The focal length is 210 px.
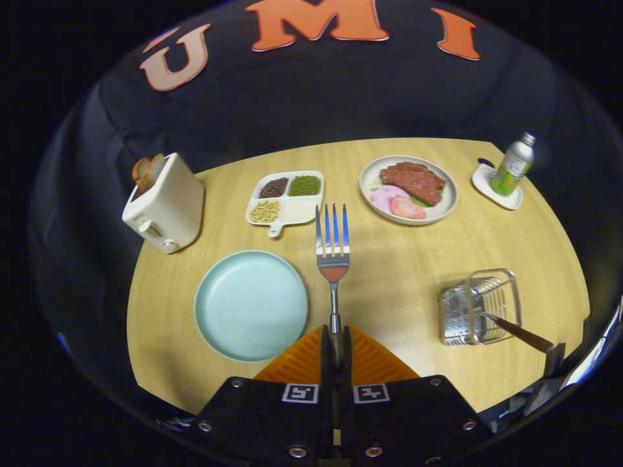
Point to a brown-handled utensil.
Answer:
(517,332)

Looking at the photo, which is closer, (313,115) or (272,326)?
(272,326)

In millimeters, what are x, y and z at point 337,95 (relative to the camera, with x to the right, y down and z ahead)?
(58, -456, 481)

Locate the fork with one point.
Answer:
(333,250)

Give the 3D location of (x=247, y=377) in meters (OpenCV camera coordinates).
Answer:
(-0.110, 0.252, 0.247)

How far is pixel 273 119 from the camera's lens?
570 mm

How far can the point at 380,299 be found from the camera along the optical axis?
290mm

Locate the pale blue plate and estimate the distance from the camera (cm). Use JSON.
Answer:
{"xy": [251, 305], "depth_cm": 31.8}

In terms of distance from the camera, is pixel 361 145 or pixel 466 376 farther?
pixel 361 145

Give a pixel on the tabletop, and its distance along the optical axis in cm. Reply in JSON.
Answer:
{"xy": [397, 259], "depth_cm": 32.0}

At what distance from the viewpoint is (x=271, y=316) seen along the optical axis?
11.83 inches

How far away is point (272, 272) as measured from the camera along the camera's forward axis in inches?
13.43

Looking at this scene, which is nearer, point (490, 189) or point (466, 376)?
point (466, 376)

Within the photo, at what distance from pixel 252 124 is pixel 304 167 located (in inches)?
11.33

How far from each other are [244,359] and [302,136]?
0.695 m

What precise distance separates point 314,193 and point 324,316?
27.4 cm

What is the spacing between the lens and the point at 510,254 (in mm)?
263

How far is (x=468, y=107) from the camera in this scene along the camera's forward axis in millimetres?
424

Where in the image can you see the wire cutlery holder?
[481, 307]

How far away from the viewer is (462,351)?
0.672 feet

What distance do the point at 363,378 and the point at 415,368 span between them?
0.239 metres

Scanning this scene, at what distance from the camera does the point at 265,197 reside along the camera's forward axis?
45.4 centimetres
